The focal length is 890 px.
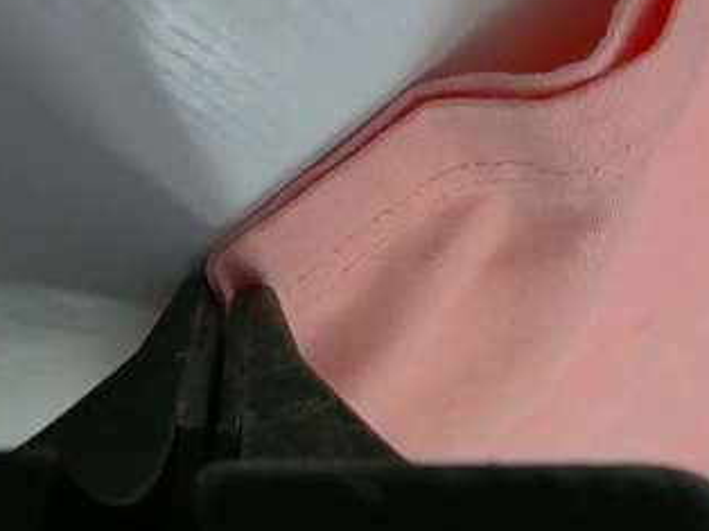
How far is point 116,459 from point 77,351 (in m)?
0.07

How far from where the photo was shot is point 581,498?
3.5 cm

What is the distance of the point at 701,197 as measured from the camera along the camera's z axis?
0.20 metres

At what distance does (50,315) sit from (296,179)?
43 mm

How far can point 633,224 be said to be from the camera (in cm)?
18.4

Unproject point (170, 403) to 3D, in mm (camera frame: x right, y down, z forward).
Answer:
(-19, 14, 91)

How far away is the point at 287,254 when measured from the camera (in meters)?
0.14

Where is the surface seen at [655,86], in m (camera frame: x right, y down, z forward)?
(0.050, -0.030, 0.149)

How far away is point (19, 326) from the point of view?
13.0cm

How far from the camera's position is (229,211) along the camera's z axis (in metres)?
0.13

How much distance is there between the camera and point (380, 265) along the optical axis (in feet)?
0.51

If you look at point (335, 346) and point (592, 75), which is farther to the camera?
point (335, 346)

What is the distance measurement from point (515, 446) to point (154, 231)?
151 millimetres

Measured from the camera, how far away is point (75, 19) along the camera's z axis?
94mm

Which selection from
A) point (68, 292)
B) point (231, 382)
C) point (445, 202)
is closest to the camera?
point (231, 382)

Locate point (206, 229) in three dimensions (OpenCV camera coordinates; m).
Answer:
(-0.023, -0.006, 0.133)

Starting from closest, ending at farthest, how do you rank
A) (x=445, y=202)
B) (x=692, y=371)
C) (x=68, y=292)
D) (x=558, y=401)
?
(x=68, y=292), (x=445, y=202), (x=558, y=401), (x=692, y=371)

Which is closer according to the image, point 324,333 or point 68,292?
point 68,292

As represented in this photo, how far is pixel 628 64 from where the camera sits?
0.469ft

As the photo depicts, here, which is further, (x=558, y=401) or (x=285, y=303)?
(x=558, y=401)

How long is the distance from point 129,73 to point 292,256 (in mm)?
48

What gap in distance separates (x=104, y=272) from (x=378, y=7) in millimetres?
55

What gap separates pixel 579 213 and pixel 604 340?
7.3cm
